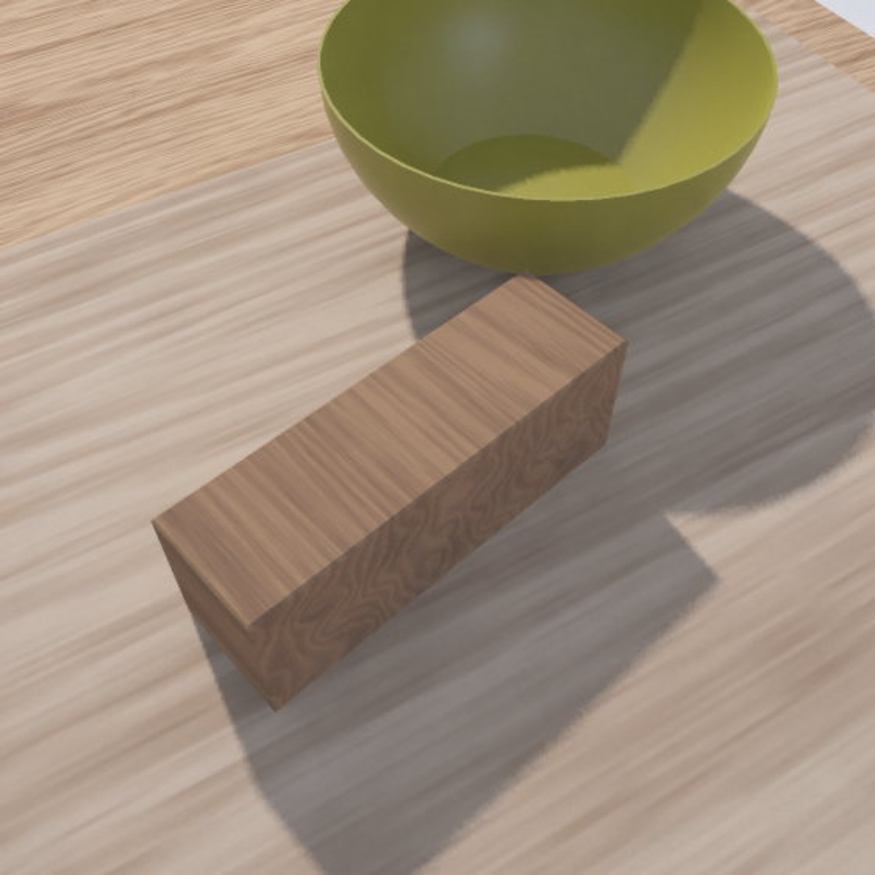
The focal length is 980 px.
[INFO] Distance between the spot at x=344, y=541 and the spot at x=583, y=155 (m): 0.232 m
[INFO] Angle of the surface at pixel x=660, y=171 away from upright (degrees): 45°
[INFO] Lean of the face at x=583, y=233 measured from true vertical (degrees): 14°
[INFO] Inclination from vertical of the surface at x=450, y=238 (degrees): 26°
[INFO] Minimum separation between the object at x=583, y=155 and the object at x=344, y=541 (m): 0.013 m
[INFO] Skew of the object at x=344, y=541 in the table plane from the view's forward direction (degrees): 47°
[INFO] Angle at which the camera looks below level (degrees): 53°
